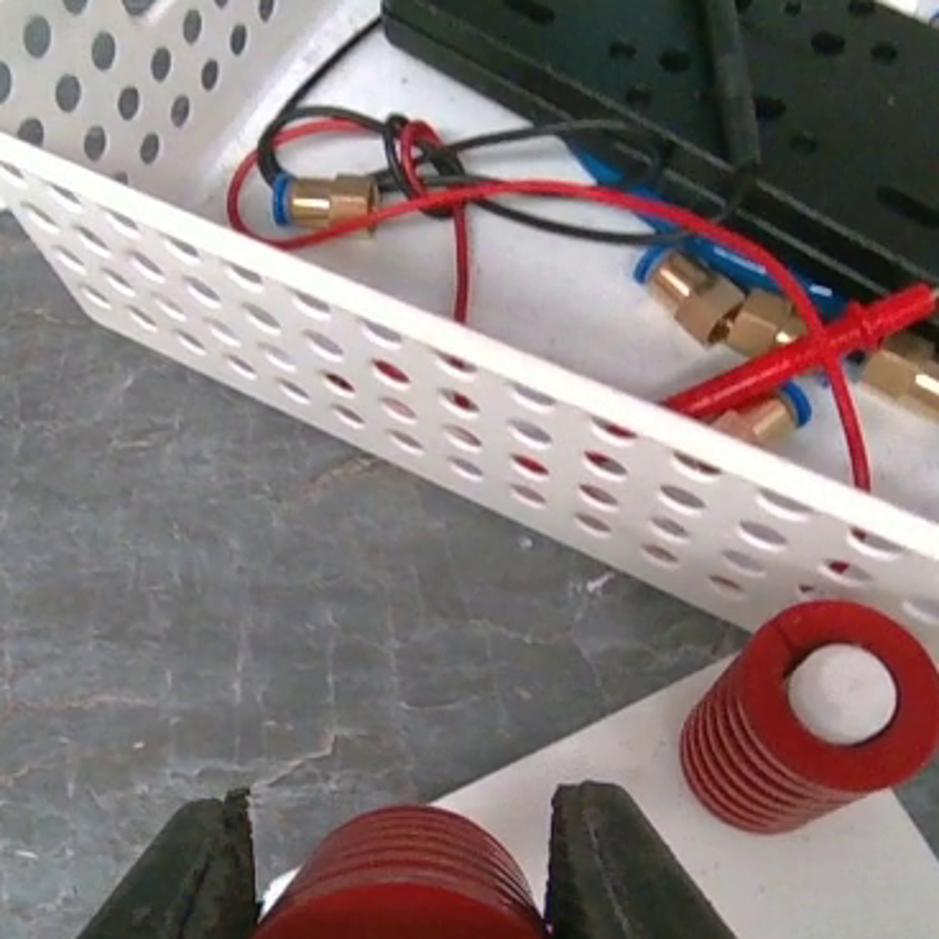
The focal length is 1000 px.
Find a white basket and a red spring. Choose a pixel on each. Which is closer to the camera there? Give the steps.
White basket: pixel (141, 105), depth ≈ 25.3 cm
Red spring: pixel (754, 764), depth ≈ 15.4 cm
Comparison: 15.4 < 25.3
Closer to the camera: red spring
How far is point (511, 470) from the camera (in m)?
0.203
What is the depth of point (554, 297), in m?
0.254
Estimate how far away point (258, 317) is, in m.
0.201
